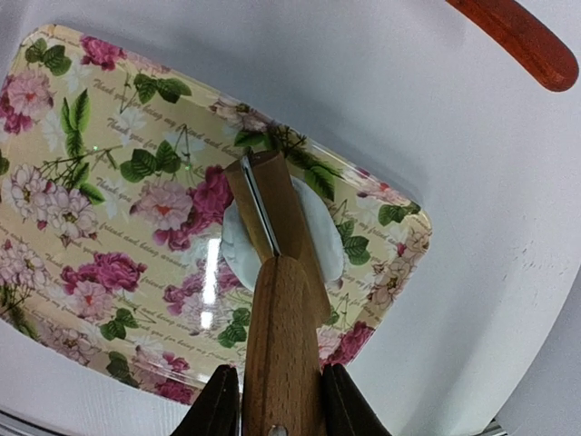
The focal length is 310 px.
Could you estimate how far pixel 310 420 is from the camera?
70mm

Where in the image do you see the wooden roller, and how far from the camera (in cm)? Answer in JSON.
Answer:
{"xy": [280, 300], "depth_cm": 11.2}

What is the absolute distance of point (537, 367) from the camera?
311 mm

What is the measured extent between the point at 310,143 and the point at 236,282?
0.099 m

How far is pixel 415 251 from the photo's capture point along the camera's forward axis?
21.2 centimetres

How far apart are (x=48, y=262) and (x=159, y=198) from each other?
0.325 ft

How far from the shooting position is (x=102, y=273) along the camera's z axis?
183 mm

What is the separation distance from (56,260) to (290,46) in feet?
0.675

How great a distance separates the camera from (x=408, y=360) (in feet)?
0.828

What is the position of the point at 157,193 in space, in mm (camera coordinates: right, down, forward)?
(-74, -15, 174)

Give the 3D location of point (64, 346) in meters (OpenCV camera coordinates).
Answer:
(-0.170, 0.099, 0.189)

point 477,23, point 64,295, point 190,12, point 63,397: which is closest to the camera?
point 477,23

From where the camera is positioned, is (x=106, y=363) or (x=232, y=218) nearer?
(x=232, y=218)

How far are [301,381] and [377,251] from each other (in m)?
0.144

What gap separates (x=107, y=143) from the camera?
0.161 m

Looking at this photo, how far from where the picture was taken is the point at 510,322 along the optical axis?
0.270 m

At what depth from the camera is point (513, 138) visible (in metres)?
0.206
